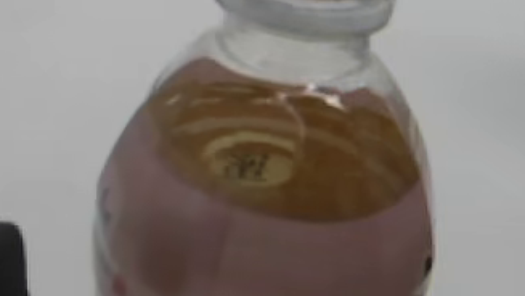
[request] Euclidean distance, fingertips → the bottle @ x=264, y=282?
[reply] About 1.1 cm straight-line.
